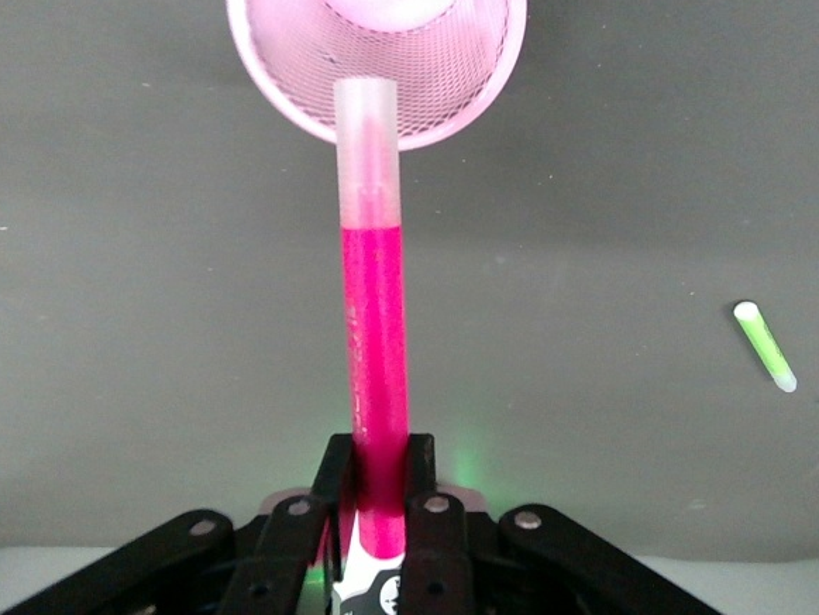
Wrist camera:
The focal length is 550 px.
Question: If the robot picked up the light-green marker at x=749, y=318 and carried it over to the pink marker at x=364, y=100, would it move up or down in the image?
Answer: up

Question: Looking at this image, is the pink marker at x=364, y=100 too wide for a gripper whose fingers open to 3 centimetres? Answer yes or no.
Answer: no

Question: The pink marker at x=364, y=100 is staying where it is; to get the light-green marker at x=749, y=318 there, must it go farther from the camera or closer to it?
Answer: closer

Question: which way must the light-green marker at x=749, y=318 travel sideways to end up centred in the photo?
Answer: left

Question: The pink marker at x=364, y=100 is where the light-green marker at x=749, y=318 has to end up. Which way does it move, left or right?
Answer: left

